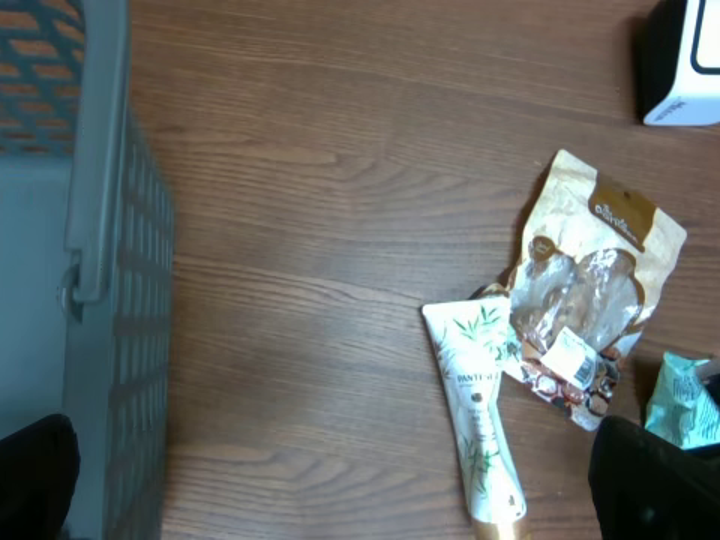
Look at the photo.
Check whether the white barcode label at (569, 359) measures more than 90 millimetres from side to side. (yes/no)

no

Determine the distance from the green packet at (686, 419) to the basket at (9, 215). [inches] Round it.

about 25 inches

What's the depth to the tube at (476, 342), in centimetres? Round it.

about 43 centimetres

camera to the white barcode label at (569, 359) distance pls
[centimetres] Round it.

about 44 centimetres

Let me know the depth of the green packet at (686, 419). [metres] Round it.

about 0.42 metres

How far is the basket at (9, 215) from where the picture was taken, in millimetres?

about 442 millimetres

